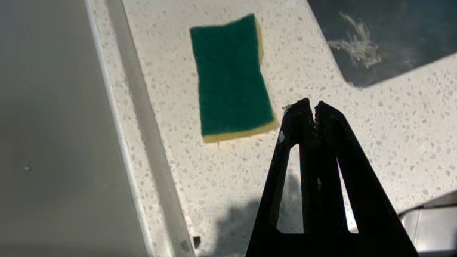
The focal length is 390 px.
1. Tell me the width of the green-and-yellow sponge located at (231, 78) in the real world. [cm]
about 5.2 centimeters
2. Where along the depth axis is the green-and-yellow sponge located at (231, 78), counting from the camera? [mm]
about 309 millimeters
